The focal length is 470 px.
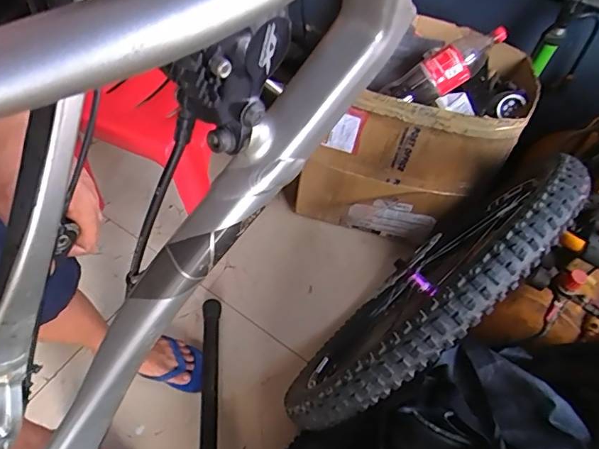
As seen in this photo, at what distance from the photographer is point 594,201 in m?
0.841

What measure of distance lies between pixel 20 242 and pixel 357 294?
1.063 meters

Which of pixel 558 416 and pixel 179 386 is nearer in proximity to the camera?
pixel 558 416

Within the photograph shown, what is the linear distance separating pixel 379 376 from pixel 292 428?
0.559 metres

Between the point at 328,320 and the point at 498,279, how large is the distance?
71.2cm

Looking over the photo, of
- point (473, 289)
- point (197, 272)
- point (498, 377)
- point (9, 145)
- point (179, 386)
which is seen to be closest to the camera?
point (197, 272)

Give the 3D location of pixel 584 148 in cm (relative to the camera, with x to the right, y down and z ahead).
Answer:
(62.0, -16.5, 101.4)

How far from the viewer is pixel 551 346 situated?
865 millimetres

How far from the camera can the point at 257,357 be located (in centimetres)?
115.3

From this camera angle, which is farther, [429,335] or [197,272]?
[429,335]

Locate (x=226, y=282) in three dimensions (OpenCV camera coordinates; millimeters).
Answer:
(-195, 155, 1243)

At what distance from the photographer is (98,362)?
0.272 meters

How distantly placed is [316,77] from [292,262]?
1137 mm

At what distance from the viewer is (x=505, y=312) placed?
2.998ft

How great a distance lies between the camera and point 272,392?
110.8 cm

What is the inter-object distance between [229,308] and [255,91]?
108.4cm

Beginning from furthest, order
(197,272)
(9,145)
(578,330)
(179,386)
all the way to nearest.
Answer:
1. (179,386)
2. (578,330)
3. (9,145)
4. (197,272)

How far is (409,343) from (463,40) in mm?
795

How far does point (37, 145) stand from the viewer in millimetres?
275

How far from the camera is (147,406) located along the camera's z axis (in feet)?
3.524

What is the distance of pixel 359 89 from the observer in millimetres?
202

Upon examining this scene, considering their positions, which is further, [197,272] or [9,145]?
[9,145]

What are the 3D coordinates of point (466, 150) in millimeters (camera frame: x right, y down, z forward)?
(360, -159, 1003)
